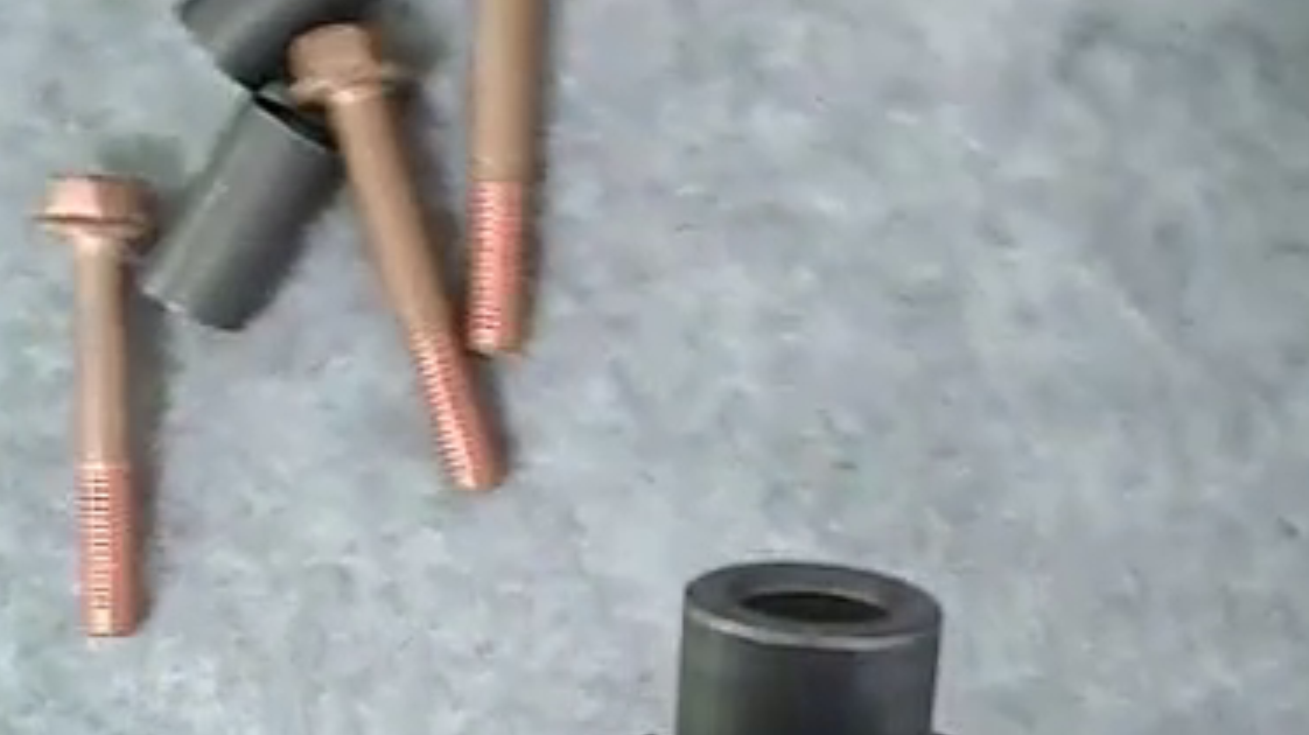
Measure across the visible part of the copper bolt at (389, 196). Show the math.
True size ≈ 7.2 cm
Opposite edges: (322, 29), (501, 474)
Size in pixels = √((501 − 322)² + (474 − 29)²) = 480 px
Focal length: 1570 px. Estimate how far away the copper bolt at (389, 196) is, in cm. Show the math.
Distance = focal length × true size / size in pixels = 1570 × 7.2 / 480 = 23.6 cm
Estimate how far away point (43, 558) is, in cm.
26.9
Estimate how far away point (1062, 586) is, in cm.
25.2
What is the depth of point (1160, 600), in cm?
25.0
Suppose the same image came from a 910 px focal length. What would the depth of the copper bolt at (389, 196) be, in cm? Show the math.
Distance = focal length × true size / size in pixels = 910 × 7.2 / 480 = 13.7 cm
